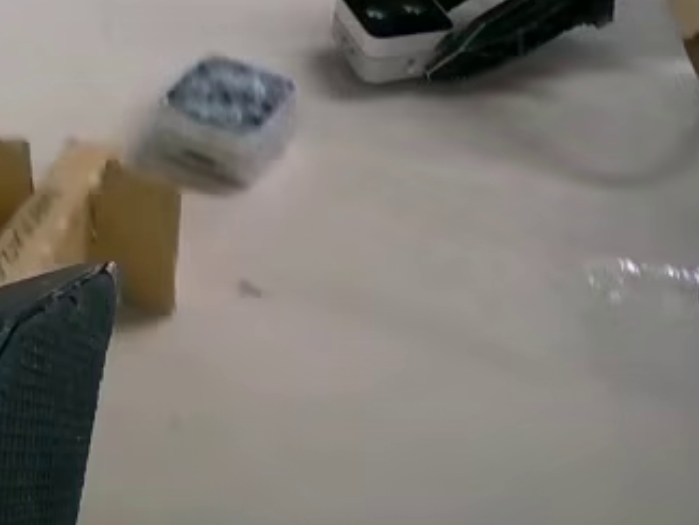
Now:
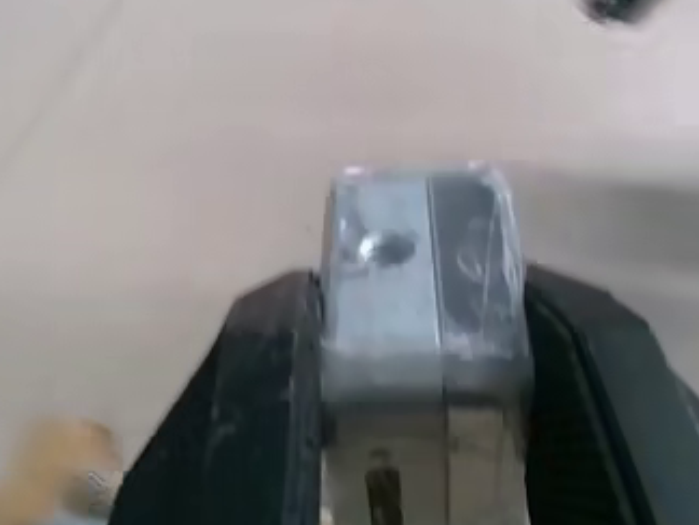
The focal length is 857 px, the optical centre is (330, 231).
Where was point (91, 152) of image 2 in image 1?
out of view
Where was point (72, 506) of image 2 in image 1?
out of view
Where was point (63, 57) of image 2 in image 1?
out of view
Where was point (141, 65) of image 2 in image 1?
out of view
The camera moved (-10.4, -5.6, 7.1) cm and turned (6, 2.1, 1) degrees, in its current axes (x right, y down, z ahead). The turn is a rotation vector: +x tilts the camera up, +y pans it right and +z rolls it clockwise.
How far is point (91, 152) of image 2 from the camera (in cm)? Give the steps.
Same point in image 1: out of view, so can't triangulate
Depth ≈ 32.6 cm
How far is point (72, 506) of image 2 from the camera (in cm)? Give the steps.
Same point in image 1: out of view, so can't triangulate
Depth ≈ 15.4 cm
